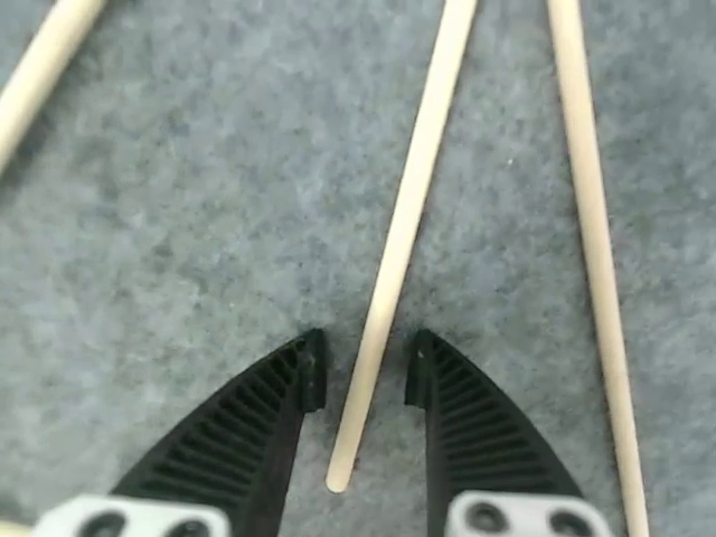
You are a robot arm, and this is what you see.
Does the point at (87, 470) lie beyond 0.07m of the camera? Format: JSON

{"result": true}

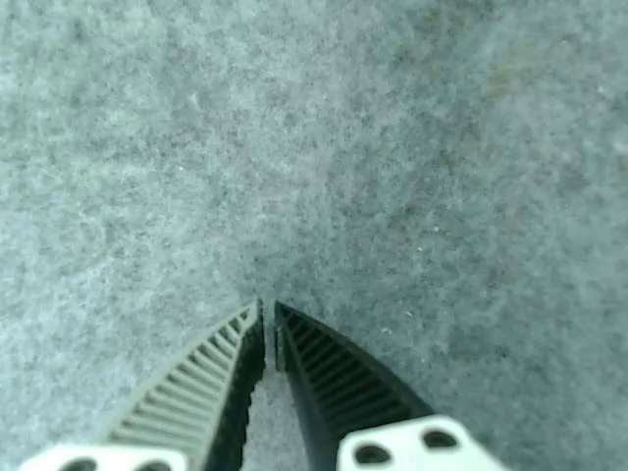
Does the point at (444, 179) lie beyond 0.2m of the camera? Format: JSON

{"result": false}

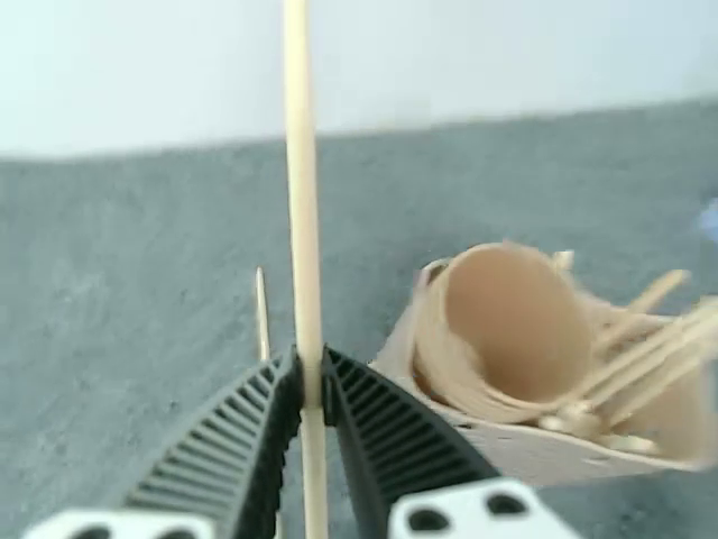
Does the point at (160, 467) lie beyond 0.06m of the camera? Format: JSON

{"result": true}

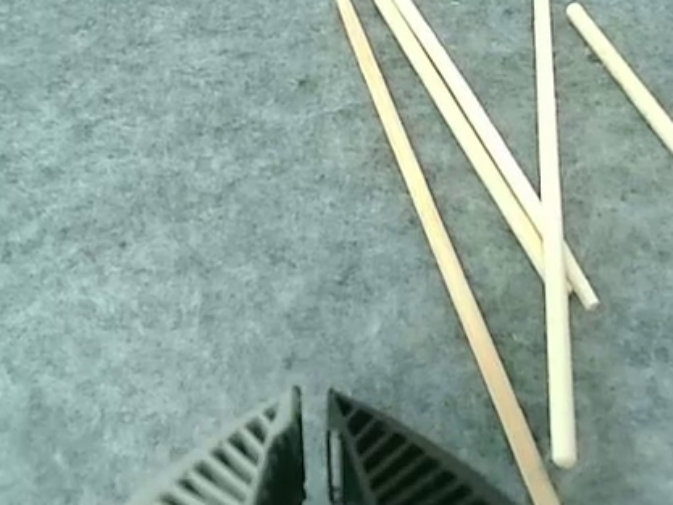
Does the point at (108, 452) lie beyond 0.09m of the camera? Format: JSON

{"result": true}

